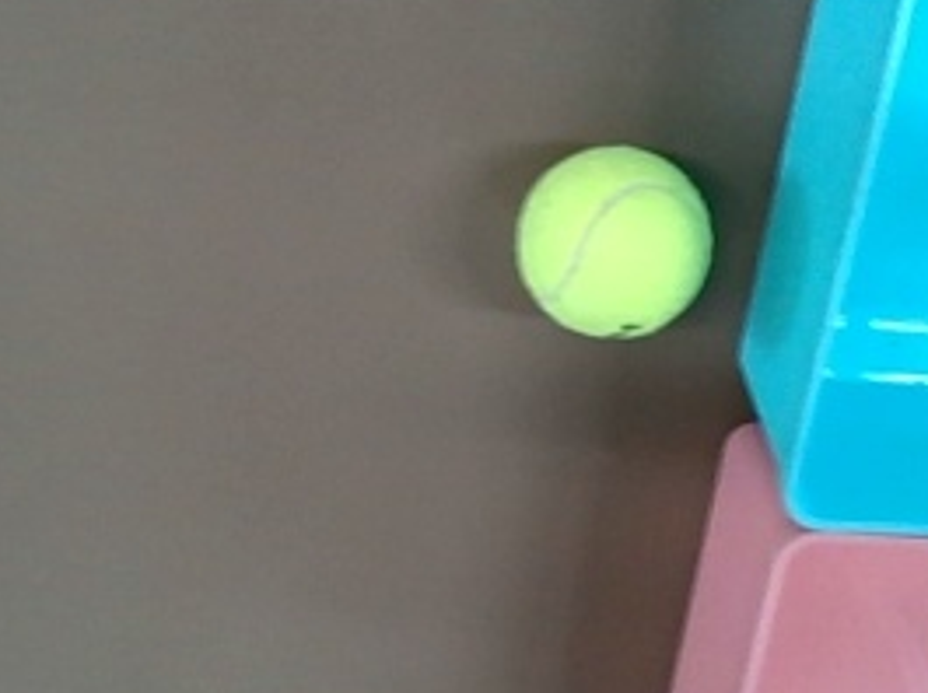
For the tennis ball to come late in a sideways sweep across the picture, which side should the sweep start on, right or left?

Left

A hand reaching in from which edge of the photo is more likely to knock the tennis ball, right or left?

Right

